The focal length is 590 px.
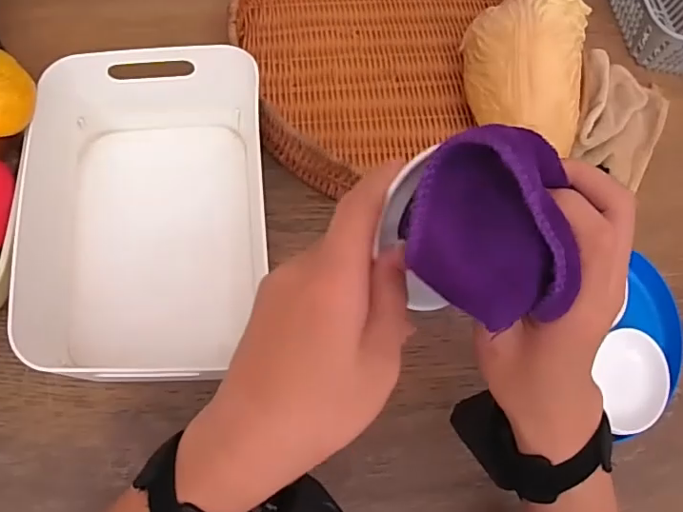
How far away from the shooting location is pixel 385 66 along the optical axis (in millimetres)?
527

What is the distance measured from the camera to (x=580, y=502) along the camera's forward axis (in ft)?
0.976

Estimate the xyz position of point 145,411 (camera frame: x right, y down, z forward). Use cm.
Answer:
(-13.9, 11.6, 40.0)

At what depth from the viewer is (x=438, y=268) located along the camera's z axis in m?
0.222

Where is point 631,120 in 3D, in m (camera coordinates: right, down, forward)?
(0.290, -0.124, 0.519)

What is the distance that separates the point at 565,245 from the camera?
8.69 inches

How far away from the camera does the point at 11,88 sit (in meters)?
0.334

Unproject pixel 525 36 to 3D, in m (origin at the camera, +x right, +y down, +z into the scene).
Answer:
(0.158, -0.178, 0.450)

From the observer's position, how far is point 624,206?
9.79 inches

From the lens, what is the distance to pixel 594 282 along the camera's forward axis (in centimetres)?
23.5

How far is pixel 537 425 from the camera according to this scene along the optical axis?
28.7cm

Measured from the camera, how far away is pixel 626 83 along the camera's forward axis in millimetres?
535

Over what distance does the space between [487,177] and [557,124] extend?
0.874 feet
